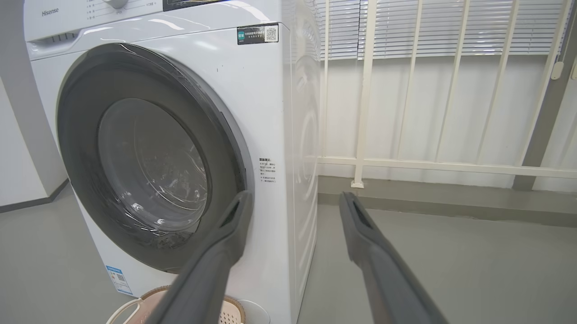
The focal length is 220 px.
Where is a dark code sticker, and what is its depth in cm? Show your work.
Position in the image: (258, 33)
Opposite edges: (237, 35), (278, 32)
Size in pixels = √((278 − 237)² + (35 − 32)²) = 41 px
Physical size ≈ 6.3 cm
Distance from the camera = focal length × physical size ÷ size in pixels = 220 × 6.3 ÷ 41 = 33.8 cm
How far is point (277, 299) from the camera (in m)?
0.511
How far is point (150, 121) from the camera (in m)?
0.461
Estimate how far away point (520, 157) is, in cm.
106.5
